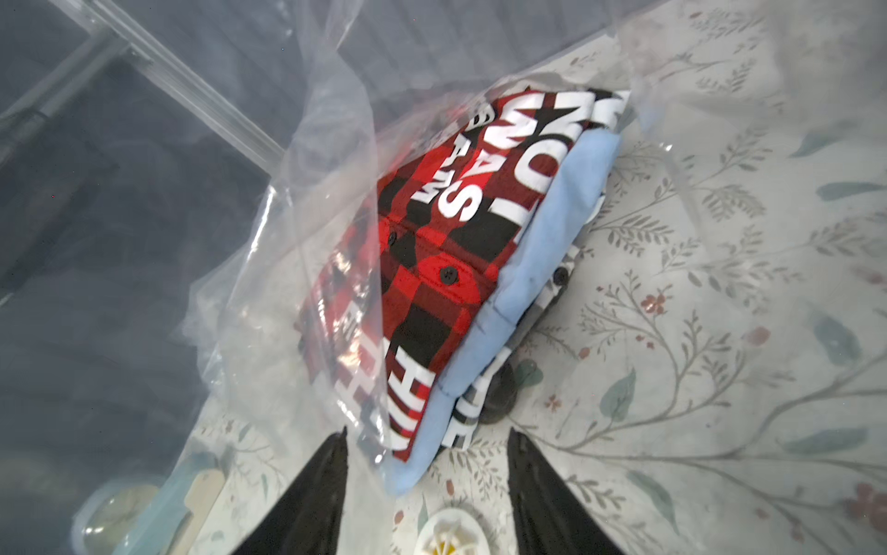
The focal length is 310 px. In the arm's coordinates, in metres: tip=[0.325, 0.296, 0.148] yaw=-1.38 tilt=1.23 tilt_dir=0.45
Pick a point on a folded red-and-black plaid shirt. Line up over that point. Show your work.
Folded red-and-black plaid shirt: pixel (431, 268)
Spot straight below the gripper: (566, 495)
Gap right in the image ≈ -0.037 m
Gap up in the image ≈ 0.119 m
Image right, in the arm's axes = (cos(yaw), sin(yaw)) = (cos(-1.38), sin(-1.38)) = (0.190, -0.982)
Image up, in the arm's axes = (-sin(yaw), cos(yaw)) = (0.982, 0.190)
Move = gap right × image right + gap up × image up = -0.037 × (0.190, -0.982) + 0.119 × (0.982, 0.190) = (0.110, 0.059) m
Goal = tip + move = (0.325, 0.296) + (0.110, 0.059) = (0.435, 0.355) m
Length of the move = √(0.110² + 0.059²) = 0.125 m
Lined up before moving (within 0.02 m)? 0.125 ≥ 0.02, so no
